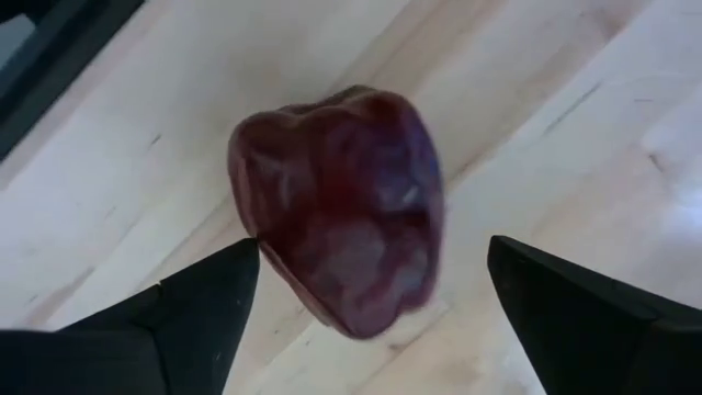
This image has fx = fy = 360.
### Camera-to-point (315, 313) range in cm? Round it.
The camera is 12 cm from point (315, 313).

### Measure the straight-line distance from point (315, 313) to point (680, 324). (in cm) Round it.
approx 9 cm

### distance camera point (157, 125)
(in cm) Round it.
Approximately 15 cm.

### Quick one: point (669, 52) or point (680, 324), which is farther out from the camera?
point (669, 52)

### Can you tell me which is farther away, point (378, 232) or point (533, 133)?
Point (533, 133), it's more distant.

### how far is point (157, 125) from point (669, 52) in real life
(in cm) Round it.
Roughly 23 cm.

